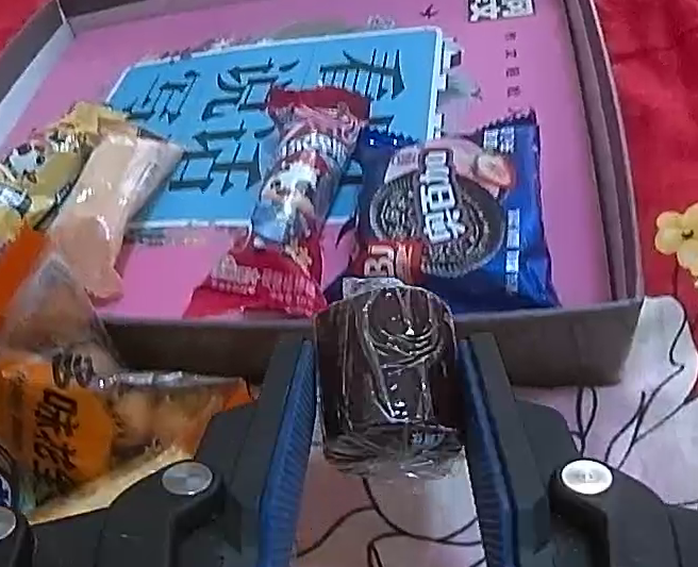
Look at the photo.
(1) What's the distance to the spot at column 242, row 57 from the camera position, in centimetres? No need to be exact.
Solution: around 30 cm
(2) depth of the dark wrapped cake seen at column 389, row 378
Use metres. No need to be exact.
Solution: around 0.11 m
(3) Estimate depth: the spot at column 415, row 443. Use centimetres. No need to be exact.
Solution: around 11 cm
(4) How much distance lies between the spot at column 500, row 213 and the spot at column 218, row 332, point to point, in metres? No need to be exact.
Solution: around 0.08 m
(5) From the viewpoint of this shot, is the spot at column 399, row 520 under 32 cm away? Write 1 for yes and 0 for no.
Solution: 1
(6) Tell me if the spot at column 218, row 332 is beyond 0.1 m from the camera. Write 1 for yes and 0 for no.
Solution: 1
